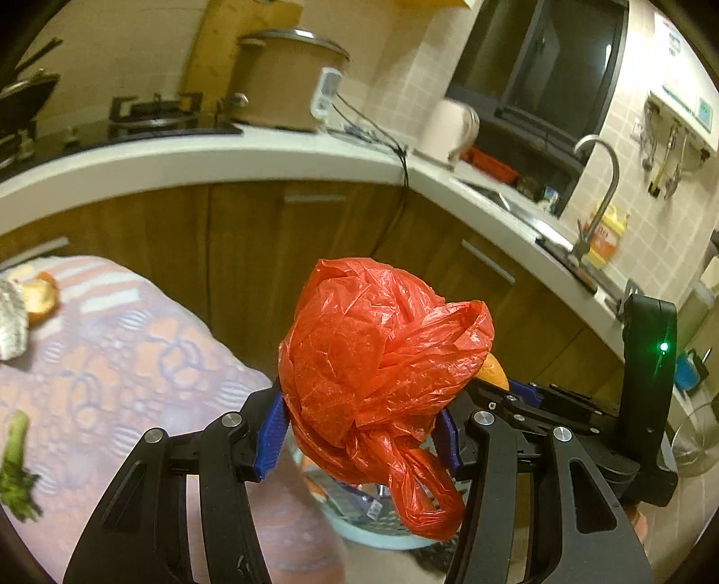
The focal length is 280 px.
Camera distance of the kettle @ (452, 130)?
Approximately 73.0 cm.
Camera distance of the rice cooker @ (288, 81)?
Approximately 41.6 cm.
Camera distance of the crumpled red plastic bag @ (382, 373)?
Approximately 8.8 cm.
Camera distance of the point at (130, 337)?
Approximately 17.9 cm.
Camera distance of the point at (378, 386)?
Approximately 8.7 cm.
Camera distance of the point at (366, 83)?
Approximately 91.9 cm.
